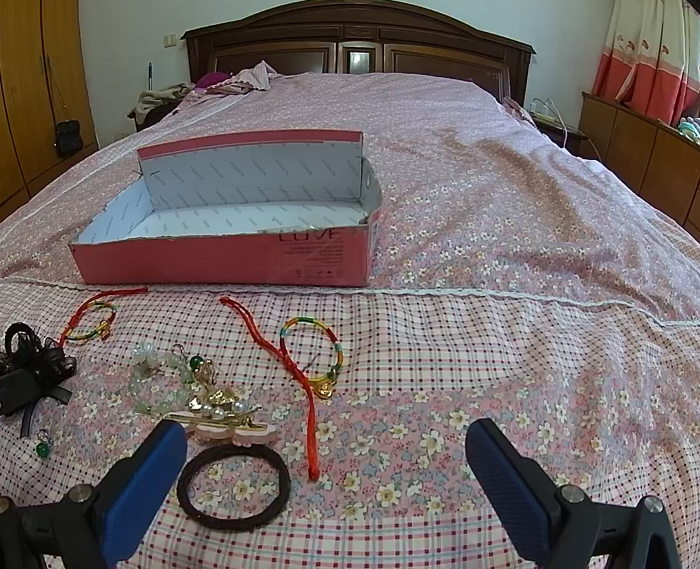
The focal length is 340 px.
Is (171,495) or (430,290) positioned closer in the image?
(171,495)

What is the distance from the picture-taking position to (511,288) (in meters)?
0.26

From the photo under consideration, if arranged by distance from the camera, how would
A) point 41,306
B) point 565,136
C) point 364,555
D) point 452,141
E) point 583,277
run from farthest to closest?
point 565,136, point 452,141, point 583,277, point 41,306, point 364,555

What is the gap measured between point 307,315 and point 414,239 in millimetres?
139

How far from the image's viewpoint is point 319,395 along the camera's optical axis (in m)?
0.18

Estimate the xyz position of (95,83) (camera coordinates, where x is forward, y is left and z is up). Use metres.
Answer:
(1.604, 1.756, 1.542)

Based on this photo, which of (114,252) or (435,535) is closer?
(435,535)

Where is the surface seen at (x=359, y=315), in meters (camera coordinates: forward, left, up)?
(0.233, -0.006, -0.021)

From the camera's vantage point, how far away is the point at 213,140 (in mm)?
337

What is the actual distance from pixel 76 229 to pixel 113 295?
20.6cm

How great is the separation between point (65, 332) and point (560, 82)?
2.60 meters

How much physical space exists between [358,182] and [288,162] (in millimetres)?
80

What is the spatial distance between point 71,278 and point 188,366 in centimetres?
21.0

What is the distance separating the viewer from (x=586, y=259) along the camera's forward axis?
290 millimetres

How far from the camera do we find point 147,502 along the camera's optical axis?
0.06 m

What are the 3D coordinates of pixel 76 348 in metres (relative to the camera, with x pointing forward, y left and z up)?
(0.198, 0.212, -0.043)

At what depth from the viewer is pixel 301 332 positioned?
220mm

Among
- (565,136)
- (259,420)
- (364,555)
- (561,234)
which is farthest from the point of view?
(565,136)

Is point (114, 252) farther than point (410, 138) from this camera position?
No

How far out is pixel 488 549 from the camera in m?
0.10

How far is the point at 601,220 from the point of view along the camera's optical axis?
40.9cm

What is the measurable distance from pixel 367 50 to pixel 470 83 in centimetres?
58.5

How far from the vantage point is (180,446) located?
8.7 centimetres
